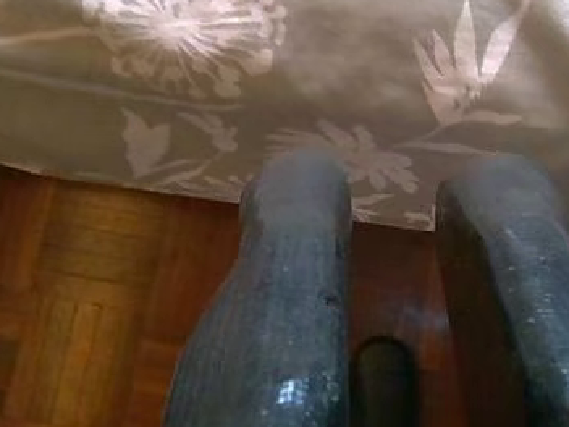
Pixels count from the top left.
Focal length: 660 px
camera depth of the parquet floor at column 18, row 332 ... 74.1 centimeters
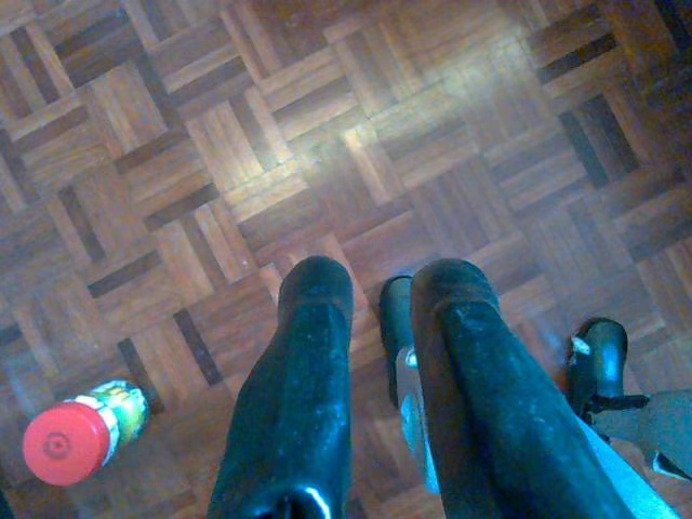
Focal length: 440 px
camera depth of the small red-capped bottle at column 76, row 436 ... 55.2 centimeters
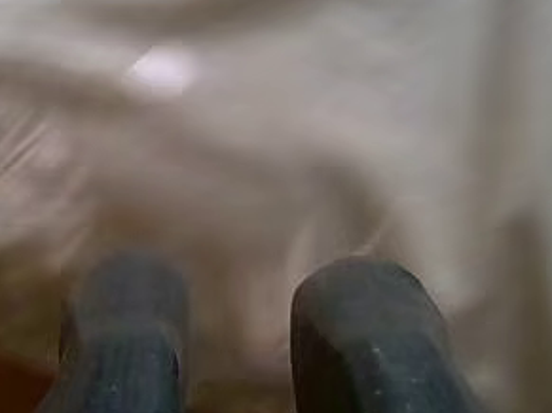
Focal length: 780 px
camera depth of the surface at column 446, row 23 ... 28.3 centimeters
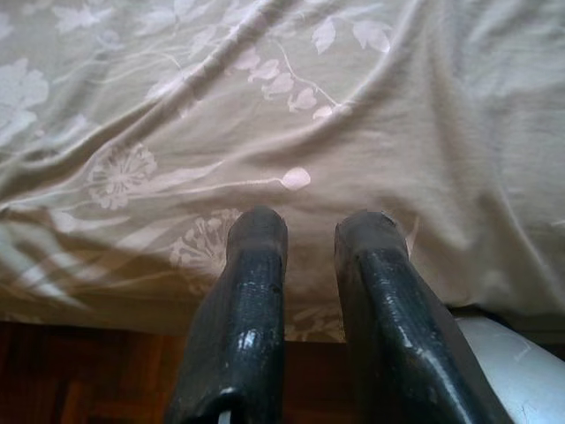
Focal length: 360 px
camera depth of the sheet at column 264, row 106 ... 29.8 centimeters
